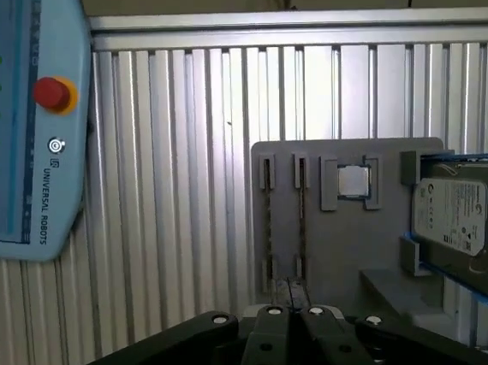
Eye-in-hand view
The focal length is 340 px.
Suppose the picture is mirrored top-to-bottom. Is the blue teach pendant then to the right or left of the silver chip at [354, 181]?
Options: left | right

left

After a left-right flip of the image, is the blue teach pendant to the left or right of the silver chip at [354, 181]?
Options: right | left

right

After the wrist spins the camera 360 degrees about its viewing axis, where does the grey holder at [348, 233] appear, left or right?
Options: right | left

right

